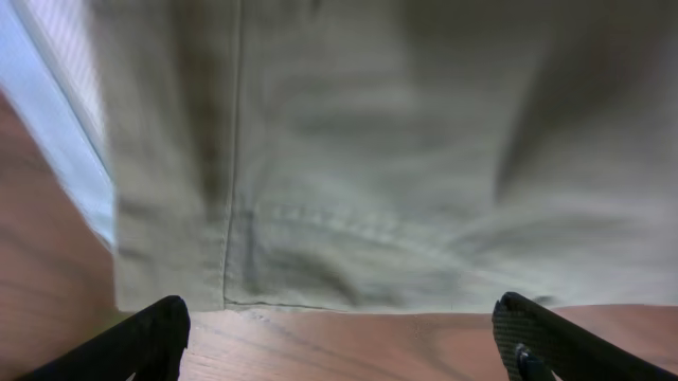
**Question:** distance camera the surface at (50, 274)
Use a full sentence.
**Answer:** The distance between the lens and the surface at (50, 274) is 5.3 in.

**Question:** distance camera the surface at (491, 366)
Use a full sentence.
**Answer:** The distance between the lens and the surface at (491, 366) is 7.8 in.

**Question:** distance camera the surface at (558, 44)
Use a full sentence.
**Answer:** The distance between the lens and the surface at (558, 44) is 3.8 in.

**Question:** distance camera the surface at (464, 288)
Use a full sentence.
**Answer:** The distance between the lens and the surface at (464, 288) is 6.1 in.

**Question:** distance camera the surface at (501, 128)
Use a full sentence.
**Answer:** The distance between the lens and the surface at (501, 128) is 4.4 in.

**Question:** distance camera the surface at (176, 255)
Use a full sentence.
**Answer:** The distance between the lens and the surface at (176, 255) is 5.3 in.

